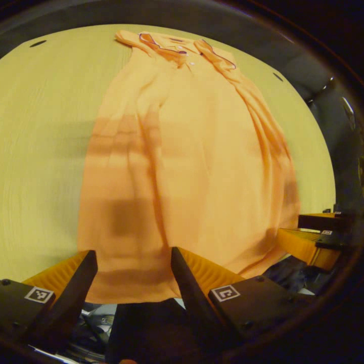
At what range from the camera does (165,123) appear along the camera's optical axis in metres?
0.185

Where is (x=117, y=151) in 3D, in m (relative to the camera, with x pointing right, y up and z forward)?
(-0.066, 0.037, 0.158)

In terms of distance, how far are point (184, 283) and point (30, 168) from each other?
19.6 centimetres

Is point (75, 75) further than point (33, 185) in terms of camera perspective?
Yes

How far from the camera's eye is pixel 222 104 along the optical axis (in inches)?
9.42

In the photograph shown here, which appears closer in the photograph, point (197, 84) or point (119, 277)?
point (119, 277)

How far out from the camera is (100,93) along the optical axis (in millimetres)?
169

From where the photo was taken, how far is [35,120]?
4.95 inches

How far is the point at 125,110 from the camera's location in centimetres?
17.3

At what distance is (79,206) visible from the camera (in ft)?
0.434

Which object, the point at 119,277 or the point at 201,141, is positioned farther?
the point at 201,141

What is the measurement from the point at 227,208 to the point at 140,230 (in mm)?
106

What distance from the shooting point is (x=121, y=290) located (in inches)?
5.05

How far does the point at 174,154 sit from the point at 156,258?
0.128m

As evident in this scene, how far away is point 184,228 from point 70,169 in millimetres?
138

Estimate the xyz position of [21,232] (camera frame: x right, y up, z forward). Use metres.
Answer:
(-0.163, -0.063, 0.097)

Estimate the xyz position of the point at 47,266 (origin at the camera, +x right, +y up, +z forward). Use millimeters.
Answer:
(-131, -104, 103)

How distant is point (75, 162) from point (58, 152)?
0.026m

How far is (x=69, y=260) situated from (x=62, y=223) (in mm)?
48

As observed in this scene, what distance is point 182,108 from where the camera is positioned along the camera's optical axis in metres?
0.205

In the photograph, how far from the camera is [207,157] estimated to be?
7.67 inches
